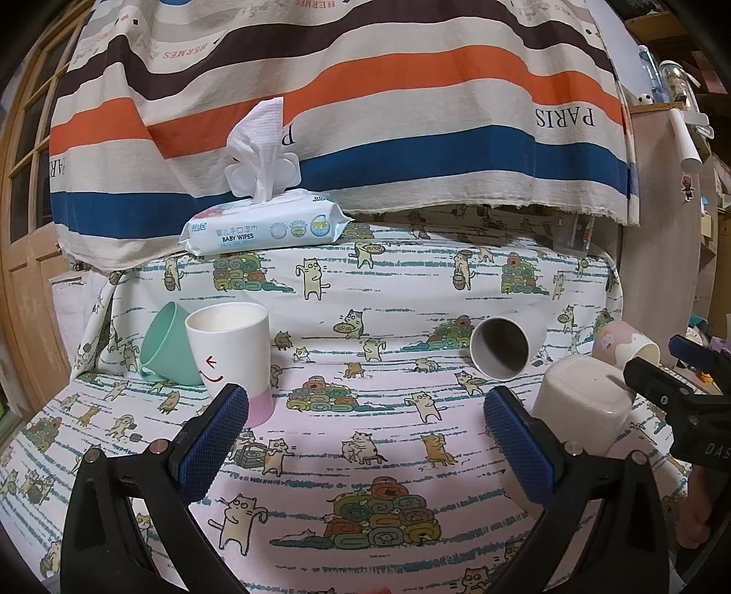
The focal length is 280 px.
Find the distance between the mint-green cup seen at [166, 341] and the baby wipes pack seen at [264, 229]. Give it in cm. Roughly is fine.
approximately 17 centimeters

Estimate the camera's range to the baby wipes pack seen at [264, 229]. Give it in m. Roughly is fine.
approximately 0.31 meters

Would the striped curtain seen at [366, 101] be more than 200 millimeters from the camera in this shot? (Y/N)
Y

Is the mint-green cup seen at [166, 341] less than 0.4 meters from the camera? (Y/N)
Y

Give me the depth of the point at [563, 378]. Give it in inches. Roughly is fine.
approximately 5 inches

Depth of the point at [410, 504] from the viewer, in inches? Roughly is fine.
approximately 6 inches

